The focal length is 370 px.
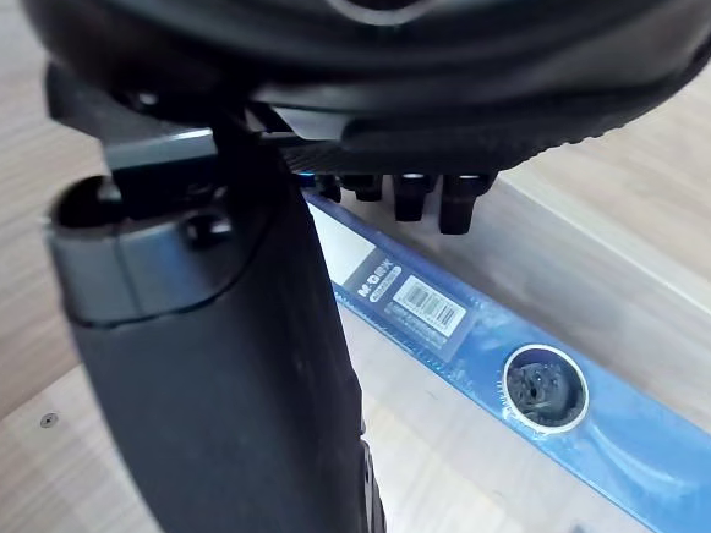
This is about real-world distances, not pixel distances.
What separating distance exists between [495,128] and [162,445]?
7.2cm

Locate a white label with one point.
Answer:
(409,298)

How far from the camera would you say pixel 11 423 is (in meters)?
0.372

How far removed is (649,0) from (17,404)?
51.7 centimetres

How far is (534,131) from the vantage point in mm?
60

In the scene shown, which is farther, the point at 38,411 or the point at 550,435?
the point at 38,411

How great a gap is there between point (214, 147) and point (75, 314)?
0.031m

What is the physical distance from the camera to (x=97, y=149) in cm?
28.1

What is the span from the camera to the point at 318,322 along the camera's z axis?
6.6cm

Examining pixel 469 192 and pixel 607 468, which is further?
pixel 469 192

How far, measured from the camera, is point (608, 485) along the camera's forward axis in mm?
105

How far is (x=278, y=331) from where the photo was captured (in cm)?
5.6

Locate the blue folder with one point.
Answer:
(649, 457)

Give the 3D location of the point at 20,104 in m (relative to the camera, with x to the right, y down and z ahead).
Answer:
(-0.203, -0.098, 0.227)

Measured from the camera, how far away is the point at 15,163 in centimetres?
24.3

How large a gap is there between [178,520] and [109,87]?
6.5cm

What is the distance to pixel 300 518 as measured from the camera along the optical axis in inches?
2.41

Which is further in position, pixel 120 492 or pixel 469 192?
pixel 120 492

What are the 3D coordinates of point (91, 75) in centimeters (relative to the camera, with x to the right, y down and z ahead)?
(-3.4, -2.4, 4.8)
